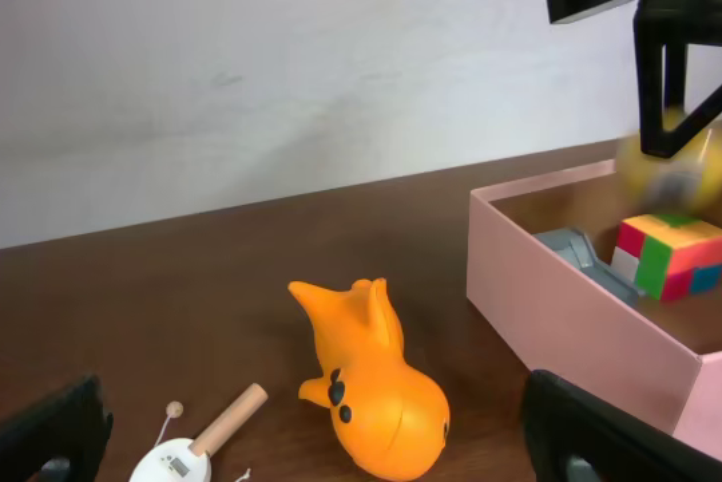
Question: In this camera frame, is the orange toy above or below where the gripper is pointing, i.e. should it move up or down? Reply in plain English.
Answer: It's down.

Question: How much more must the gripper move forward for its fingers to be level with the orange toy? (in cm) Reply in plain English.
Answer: 9.5cm along the approach axis.

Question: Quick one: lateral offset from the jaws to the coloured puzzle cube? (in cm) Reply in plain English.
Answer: Best guess: 26.2cm right.

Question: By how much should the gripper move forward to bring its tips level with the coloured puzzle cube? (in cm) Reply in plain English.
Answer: 21.4cm along the approach axis.

